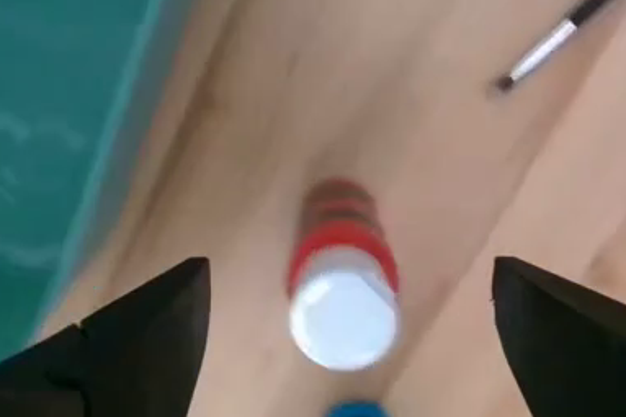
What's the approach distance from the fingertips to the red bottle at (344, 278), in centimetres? 2 centimetres or so.
